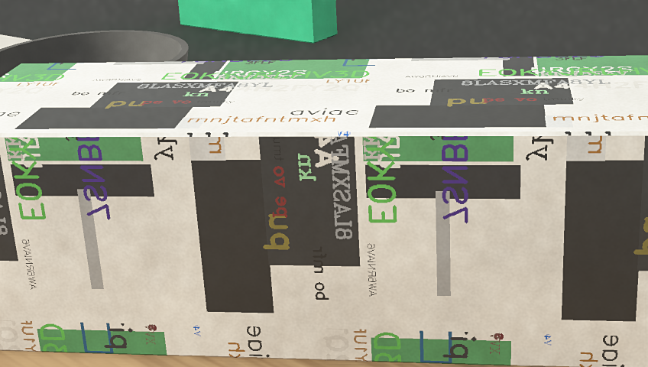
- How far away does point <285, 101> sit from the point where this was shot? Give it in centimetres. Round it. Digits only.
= 29
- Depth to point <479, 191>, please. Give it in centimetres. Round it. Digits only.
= 26
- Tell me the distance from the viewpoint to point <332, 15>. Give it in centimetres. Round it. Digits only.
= 314
